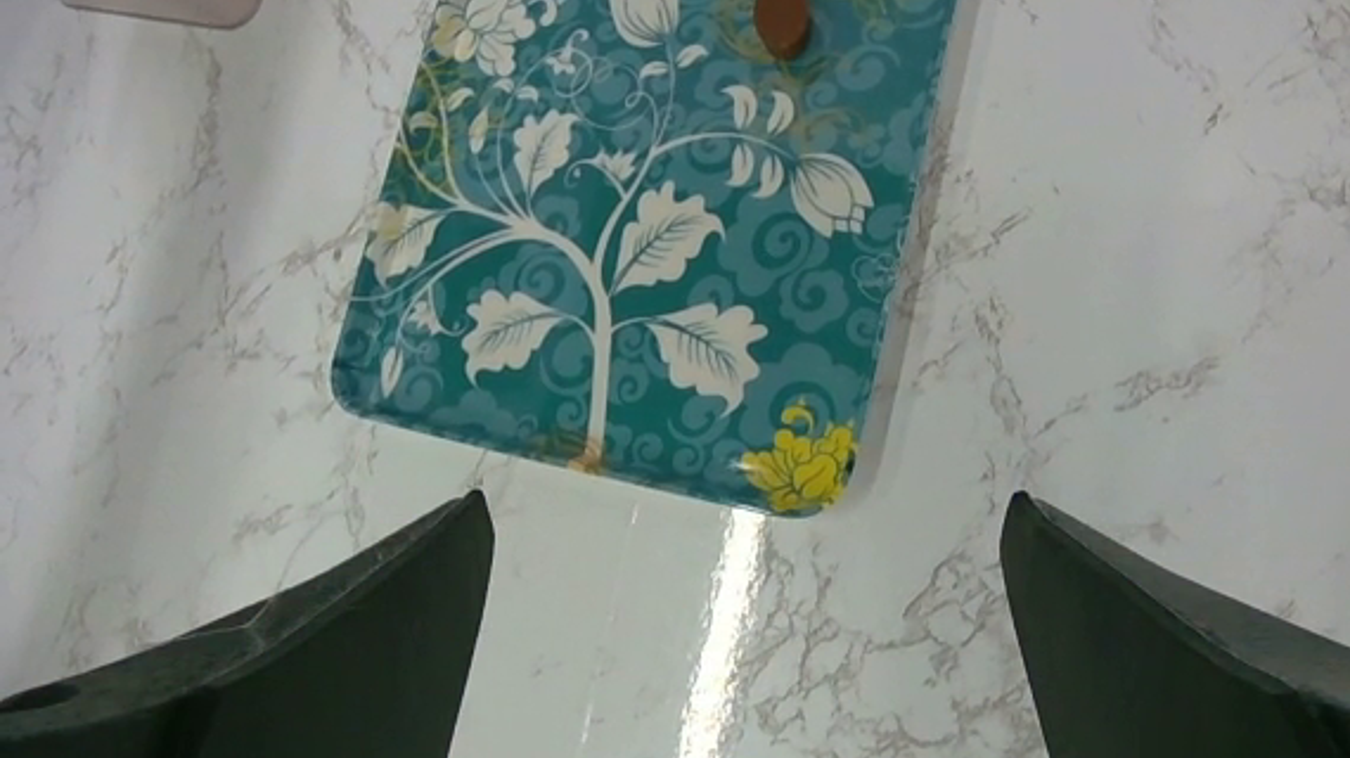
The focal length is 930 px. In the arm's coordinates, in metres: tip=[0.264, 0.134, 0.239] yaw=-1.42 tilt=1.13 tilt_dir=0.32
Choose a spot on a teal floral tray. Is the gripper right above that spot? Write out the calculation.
Teal floral tray: pixel (633, 249)
Where the gripper would land: (935, 574)
Error right in the picture ≈ -0.128 m
Error up in the picture ≈ 0.147 m
Picture right, in the arm's axes = (cos(yaw), sin(yaw)) = (cos(-1.42), sin(-1.42)) = (0.150, -0.989)
Picture up, in the arm's axes = (-sin(yaw), cos(yaw)) = (0.989, 0.150)
Move = error right × picture right + error up × picture up = -0.128 × (0.150, -0.989) + 0.147 × (0.989, 0.150) = (0.126, 0.149) m
Goal = tip + move = (0.264, 0.134) + (0.126, 0.149) = (0.390, 0.283) m
Distance to move = √(0.126² + 0.149²) = 0.195 m
Lined up (within 0.02 m)? 0.195 ≥ 0.02, so no
